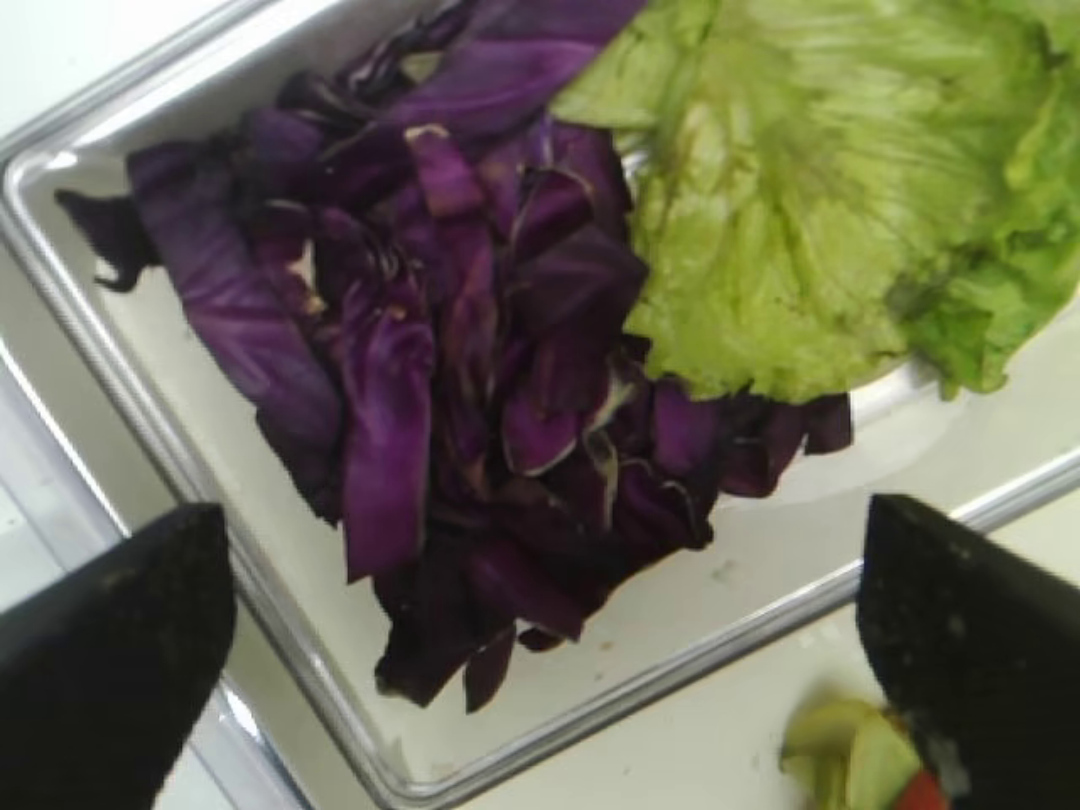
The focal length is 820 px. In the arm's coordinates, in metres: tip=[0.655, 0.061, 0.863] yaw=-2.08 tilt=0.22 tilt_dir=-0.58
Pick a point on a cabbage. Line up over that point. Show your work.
Cabbage: pixel (458, 421)
Going straight down, the gripper lands at: (541, 466)
Error right in the picture ≈ -0.017 m
Error up in the picture ≈ 0.011 m
Picture right, in the arm's axes = (cos(yaw), sin(yaw)) = (cos(-2.08), sin(-2.08)) = (-0.487, -0.873)
Picture up, in the arm's axes = (-sin(yaw), cos(yaw)) = (0.873, -0.487)
Move = error right × picture right + error up × picture up = -0.017 × (-0.487, -0.873) + 0.011 × (0.873, -0.487) = (0.018, 0.009) m
Goal = tip + move = (0.655, 0.061) + (0.018, 0.009) = (0.673, 0.070) m
Length of the move = √(0.018² + 0.009²) = 0.02012 m
Lined up before moving (within 0.02 m)? 0.02012 ≥ 0.02, so no
